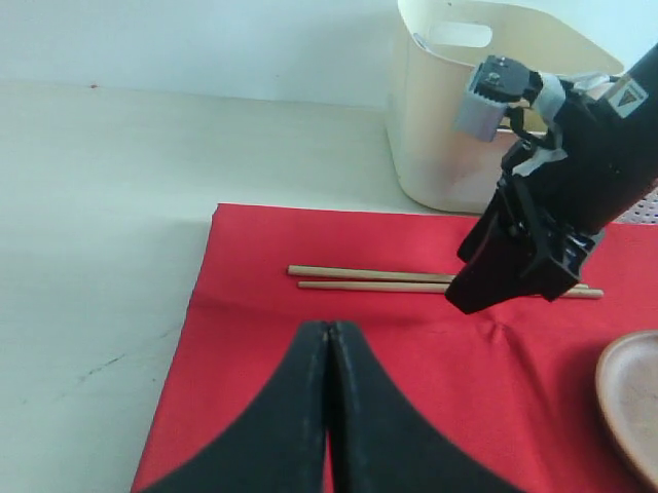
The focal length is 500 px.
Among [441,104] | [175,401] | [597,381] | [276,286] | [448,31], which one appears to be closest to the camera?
[175,401]

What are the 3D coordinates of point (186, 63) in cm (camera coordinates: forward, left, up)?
(63.4, 17.5, 20.0)

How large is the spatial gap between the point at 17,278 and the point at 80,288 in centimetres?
4.6

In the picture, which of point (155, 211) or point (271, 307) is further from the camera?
point (155, 211)

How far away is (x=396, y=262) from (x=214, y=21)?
39.2cm

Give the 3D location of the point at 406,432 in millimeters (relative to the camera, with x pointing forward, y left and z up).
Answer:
(73, -11, -30)

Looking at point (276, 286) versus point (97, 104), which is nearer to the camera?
point (276, 286)

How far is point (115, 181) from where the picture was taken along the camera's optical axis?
1.568 feet

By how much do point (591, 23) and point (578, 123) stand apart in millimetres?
437

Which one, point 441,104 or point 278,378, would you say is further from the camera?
point 441,104

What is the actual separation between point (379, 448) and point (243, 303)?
11.16 inches

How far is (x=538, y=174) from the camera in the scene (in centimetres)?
26.5

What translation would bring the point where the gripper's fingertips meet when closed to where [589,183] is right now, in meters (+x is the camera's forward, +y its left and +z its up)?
(0.125, -0.124, 0.051)

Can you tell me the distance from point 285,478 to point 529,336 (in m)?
0.327

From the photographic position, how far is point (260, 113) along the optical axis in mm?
627

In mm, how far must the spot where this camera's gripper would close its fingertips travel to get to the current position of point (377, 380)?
32

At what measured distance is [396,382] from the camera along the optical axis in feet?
1.024

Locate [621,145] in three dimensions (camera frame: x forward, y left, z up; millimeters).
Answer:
(233, -134, 36)

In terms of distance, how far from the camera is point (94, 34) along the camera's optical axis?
2.010 feet

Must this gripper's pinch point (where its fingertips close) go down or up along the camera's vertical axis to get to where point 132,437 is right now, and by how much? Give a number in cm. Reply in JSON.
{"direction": "down", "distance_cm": 8.4}

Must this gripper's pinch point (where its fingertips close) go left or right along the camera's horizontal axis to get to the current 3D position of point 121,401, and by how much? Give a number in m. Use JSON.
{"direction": "left", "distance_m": 0.120}

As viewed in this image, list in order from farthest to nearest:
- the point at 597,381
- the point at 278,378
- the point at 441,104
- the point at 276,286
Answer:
1. the point at 441,104
2. the point at 276,286
3. the point at 597,381
4. the point at 278,378

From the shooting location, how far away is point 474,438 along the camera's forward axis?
0.939 feet

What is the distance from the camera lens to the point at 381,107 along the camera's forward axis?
66.9cm

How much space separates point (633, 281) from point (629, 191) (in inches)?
7.82

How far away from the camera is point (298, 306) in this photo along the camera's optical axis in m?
0.351

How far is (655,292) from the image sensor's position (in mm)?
391
